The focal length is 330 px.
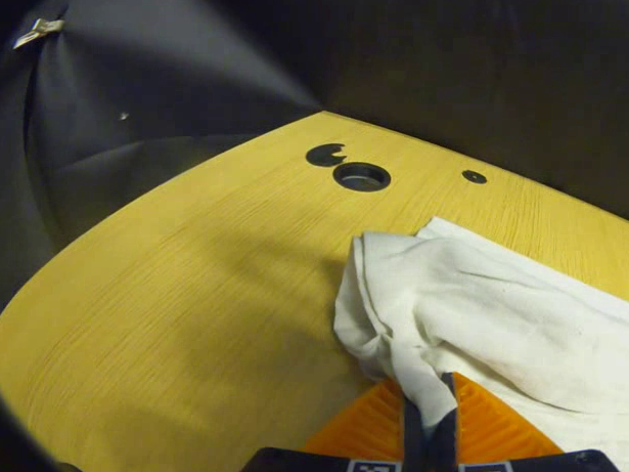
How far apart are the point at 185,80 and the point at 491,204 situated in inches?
18.32

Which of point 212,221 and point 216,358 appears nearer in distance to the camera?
point 216,358

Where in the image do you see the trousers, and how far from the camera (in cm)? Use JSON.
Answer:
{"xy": [580, 359], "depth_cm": 12.5}

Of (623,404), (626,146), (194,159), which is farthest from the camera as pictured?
(194,159)

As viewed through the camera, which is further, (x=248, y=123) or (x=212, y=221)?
(x=248, y=123)

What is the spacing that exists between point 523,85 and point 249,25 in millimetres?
364

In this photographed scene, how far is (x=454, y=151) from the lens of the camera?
36.4 centimetres

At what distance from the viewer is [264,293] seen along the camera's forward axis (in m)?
0.20

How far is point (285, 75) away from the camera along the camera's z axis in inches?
16.39

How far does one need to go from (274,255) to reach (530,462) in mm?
192

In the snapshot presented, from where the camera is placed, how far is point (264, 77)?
16.77 inches

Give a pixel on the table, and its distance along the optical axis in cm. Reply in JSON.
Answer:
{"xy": [171, 318], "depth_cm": 17.3}

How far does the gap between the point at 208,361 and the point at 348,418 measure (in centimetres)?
8.8

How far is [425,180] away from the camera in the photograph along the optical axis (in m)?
0.31

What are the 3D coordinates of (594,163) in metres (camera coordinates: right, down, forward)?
(0.290, -0.093, 0.245)

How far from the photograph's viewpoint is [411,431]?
0.280 ft

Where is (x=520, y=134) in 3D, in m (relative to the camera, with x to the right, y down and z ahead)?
(0.213, -0.129, 0.286)

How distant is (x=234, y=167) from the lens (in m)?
0.31

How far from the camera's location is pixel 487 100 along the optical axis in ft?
0.92
